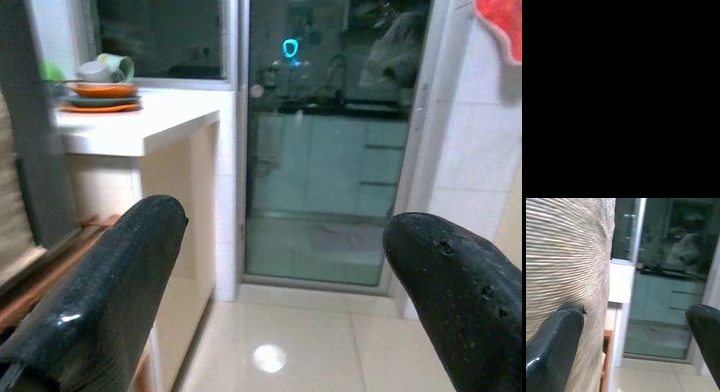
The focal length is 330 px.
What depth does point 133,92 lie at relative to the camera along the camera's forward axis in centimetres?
98.3

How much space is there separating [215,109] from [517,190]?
91.2cm

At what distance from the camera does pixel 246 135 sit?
3.715 ft

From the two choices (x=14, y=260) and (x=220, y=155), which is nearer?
(x=14, y=260)

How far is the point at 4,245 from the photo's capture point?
1.232 feet

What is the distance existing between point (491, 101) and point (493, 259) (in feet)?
3.455

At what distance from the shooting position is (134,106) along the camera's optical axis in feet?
3.140

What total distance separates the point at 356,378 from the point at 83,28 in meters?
1.411

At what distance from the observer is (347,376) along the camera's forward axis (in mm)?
1010

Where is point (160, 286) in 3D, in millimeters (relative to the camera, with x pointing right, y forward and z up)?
(-26, 85, -24)

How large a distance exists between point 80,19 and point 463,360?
4.299ft

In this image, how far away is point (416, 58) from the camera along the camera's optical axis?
1.031 metres

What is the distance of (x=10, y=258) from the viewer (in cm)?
38.3

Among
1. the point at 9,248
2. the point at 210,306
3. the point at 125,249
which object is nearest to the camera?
the point at 125,249

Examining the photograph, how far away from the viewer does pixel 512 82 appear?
0.881 meters

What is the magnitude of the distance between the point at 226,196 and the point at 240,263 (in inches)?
14.00

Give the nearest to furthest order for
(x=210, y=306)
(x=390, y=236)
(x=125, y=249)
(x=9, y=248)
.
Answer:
1. (x=125, y=249)
2. (x=390, y=236)
3. (x=9, y=248)
4. (x=210, y=306)

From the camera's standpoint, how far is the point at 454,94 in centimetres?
93.5

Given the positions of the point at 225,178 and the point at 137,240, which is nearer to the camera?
the point at 137,240

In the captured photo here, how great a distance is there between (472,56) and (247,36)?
638 millimetres

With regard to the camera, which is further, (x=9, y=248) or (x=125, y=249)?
(x=9, y=248)

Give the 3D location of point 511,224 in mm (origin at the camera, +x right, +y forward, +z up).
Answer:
(749, 979, -91)

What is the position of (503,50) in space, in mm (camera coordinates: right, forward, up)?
(641, 864, 376)
